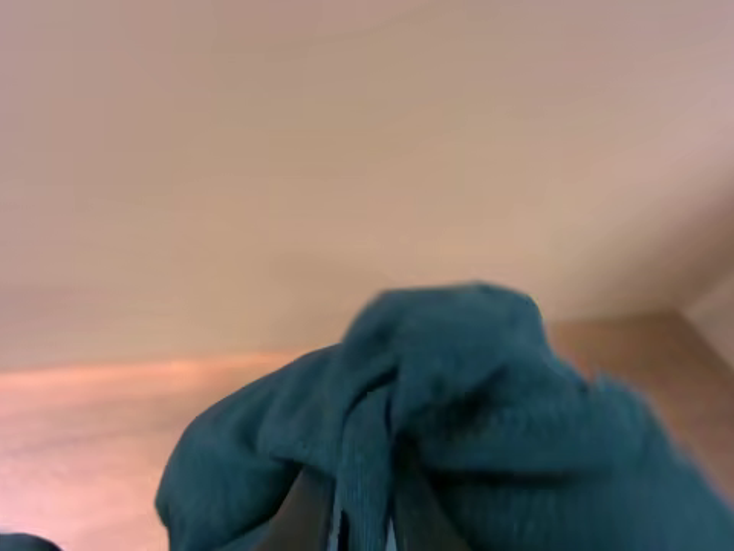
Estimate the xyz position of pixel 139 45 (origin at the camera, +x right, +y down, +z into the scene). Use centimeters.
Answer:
(-15.4, -15.6, 33.4)

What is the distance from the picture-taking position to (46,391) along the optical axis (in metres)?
0.558

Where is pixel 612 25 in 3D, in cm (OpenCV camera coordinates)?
(20.8, -21.2, 41.7)

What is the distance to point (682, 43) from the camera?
0.451 metres

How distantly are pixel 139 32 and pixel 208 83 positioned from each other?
55 mm

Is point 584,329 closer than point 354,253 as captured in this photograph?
No

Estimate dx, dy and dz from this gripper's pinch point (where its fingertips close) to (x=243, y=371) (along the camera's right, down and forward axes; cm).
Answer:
(-15.8, 8.9, 54.4)

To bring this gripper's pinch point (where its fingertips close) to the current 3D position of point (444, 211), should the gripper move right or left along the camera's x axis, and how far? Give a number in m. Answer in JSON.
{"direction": "right", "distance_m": 0.085}

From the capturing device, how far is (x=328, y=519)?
6.5 centimetres

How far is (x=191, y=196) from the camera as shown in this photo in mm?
442

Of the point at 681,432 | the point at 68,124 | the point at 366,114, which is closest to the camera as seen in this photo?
the point at 68,124

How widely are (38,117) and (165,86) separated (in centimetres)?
9.2

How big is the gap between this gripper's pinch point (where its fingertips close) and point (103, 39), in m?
0.345

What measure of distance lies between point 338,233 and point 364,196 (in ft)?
0.175

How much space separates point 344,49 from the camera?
0.374 m

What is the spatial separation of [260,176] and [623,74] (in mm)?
350

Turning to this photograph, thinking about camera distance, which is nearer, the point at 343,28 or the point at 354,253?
the point at 343,28

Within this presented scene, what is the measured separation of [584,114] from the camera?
48.7cm

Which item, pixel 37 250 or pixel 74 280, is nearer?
pixel 37 250

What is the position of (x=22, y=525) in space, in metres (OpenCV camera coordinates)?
(-0.324, 0.235, 0.461)

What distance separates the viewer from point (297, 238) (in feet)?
1.695

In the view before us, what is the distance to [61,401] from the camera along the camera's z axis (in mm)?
554

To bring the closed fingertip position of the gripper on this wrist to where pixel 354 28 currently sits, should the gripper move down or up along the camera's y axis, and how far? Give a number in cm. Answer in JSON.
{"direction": "up", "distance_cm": 21.5}

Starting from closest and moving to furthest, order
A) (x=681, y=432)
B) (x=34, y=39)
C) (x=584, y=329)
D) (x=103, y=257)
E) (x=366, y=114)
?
(x=34, y=39) → (x=366, y=114) → (x=103, y=257) → (x=681, y=432) → (x=584, y=329)

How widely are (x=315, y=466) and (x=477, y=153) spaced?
45.8cm

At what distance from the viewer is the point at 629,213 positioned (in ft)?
2.100

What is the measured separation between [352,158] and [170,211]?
172 mm
